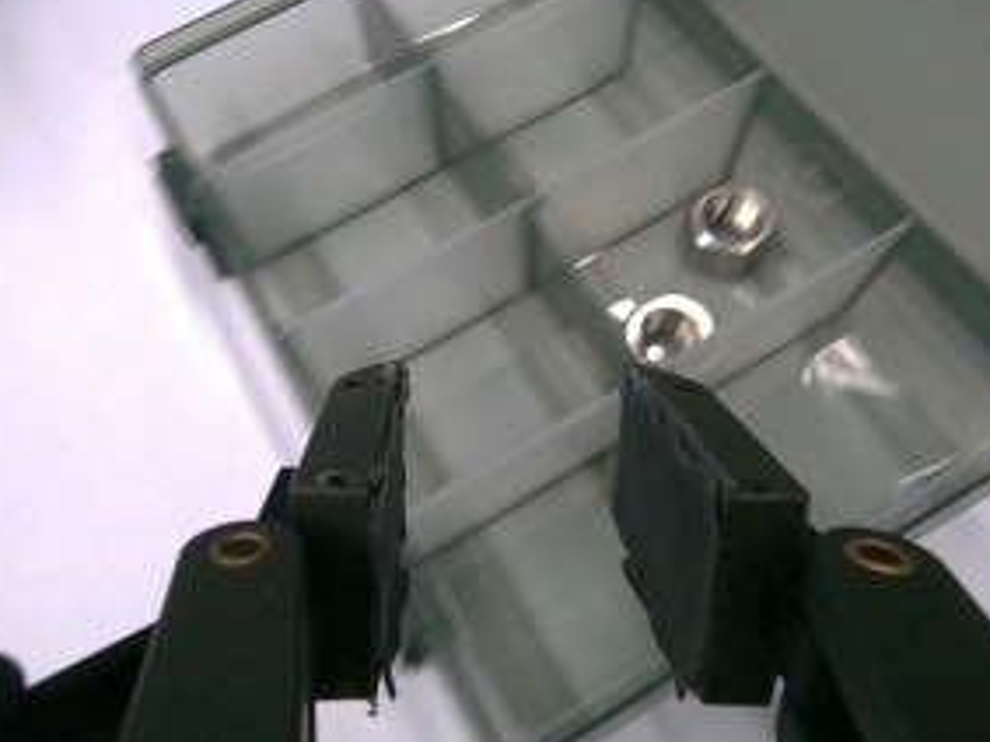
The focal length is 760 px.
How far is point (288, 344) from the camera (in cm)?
16.6
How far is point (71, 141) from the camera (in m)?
0.25
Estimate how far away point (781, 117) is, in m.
0.19
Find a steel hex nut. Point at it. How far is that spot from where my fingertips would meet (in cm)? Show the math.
Where the fingertips would meet: at (496, 411), depth ≈ 11.2 cm
Steel hex nut: at (732, 218), depth ≈ 20.3 cm
Ahead = object depth - fingertip depth = 20.3 - 11.2 = 9.1 cm
Right of the fingertips ≈ 7.0 cm
Down from the fingertips ≈ -4.6 cm
Distance = √(ahead² + right² + down²) = √(9.1² + 7.0² + (-4.6)²) = 12.4 cm
